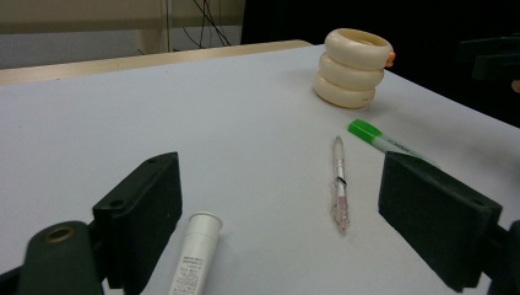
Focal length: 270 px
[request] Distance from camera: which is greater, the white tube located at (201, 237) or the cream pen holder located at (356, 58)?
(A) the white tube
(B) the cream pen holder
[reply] (B) the cream pen holder
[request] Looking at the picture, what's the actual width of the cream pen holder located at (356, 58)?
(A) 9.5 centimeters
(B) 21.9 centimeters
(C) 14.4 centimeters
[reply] (A) 9.5 centimeters
